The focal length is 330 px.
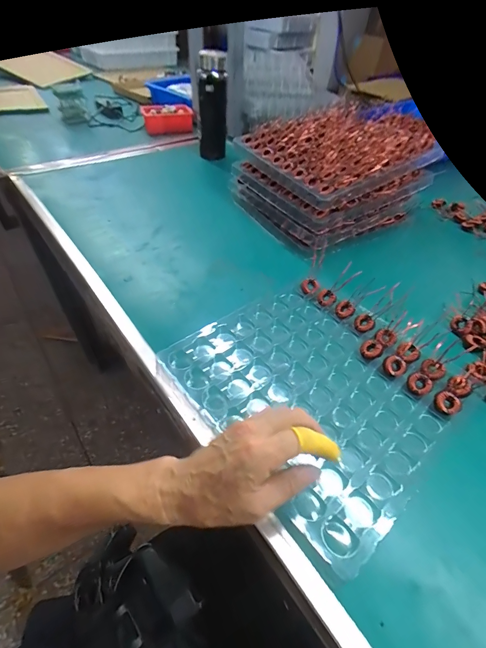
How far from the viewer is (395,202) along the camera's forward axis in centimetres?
62.6

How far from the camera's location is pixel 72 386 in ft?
3.97

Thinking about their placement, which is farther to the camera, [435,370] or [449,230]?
[449,230]

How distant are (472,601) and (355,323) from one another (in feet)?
0.99

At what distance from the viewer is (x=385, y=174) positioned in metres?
0.56

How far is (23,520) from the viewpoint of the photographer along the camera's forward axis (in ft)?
0.88

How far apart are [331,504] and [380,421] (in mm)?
116

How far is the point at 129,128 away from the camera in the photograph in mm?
1122

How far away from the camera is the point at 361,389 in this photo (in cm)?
39.2

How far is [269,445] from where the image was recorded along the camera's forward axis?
0.786 feet

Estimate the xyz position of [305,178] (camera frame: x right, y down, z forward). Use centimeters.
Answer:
(10.8, -24.9, 56.2)

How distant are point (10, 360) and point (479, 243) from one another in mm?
1631

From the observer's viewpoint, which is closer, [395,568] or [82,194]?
[395,568]

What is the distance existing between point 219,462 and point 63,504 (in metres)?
0.14

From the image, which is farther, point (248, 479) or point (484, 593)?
point (484, 593)

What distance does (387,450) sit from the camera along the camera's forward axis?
0.34 m

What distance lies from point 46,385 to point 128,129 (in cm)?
93.7

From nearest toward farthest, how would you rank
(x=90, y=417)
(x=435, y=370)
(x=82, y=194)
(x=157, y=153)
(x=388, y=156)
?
1. (x=435, y=370)
2. (x=388, y=156)
3. (x=82, y=194)
4. (x=157, y=153)
5. (x=90, y=417)

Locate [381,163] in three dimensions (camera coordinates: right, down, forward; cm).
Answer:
(23.9, -27.7, 56.4)

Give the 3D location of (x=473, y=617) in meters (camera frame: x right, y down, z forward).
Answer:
(0.180, 0.229, 0.255)

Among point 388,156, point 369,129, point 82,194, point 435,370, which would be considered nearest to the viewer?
point 435,370

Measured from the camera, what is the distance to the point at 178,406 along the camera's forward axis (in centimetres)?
39.3

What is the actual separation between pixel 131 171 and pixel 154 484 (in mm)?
749
